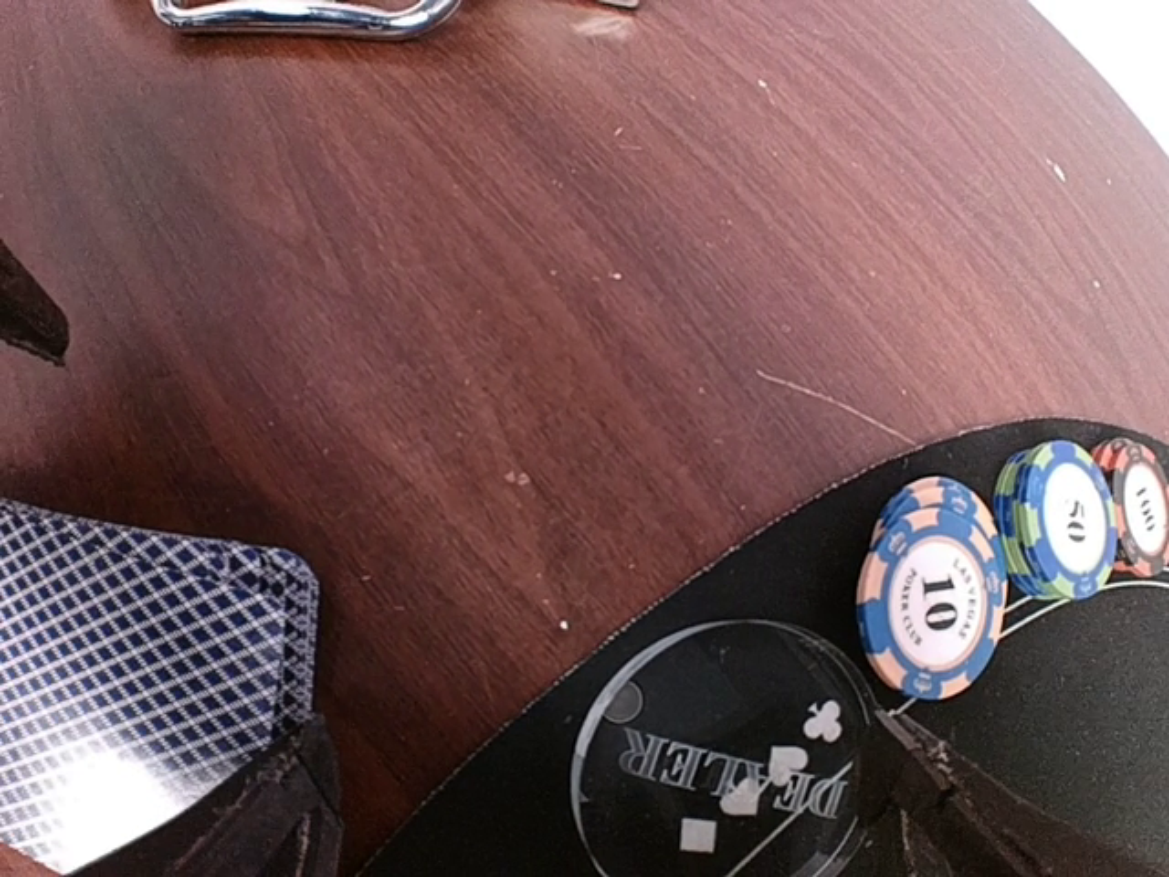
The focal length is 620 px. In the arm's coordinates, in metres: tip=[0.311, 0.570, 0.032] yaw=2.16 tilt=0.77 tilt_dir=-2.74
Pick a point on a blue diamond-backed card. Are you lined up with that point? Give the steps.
Blue diamond-backed card: at (156, 649)
Where the gripper would land, going straight down: (599, 761)
Offset right in the image ≈ -0.075 m
Offset up in the image ≈ 0.015 m
Image right, in the arm's axes = (cos(yaw), sin(yaw)) = (cos(2.16), sin(2.16)) = (-0.556, 0.831)
Image up, in the arm's axes = (-sin(yaw), cos(yaw)) = (-0.831, -0.556)
Move = offset right × image right + offset up × image up = -0.075 × (-0.556, 0.831) + 0.015 × (-0.831, -0.556) = (0.029, -0.071) m
Goal = tip + move = (0.311, 0.570) + (0.029, -0.071) = (0.340, 0.499) m
Distance to move = √(0.029² + (-0.071)²) = 0.077 m
Lined up (within 0.02 m)? 0.077 ≥ 0.02, so no
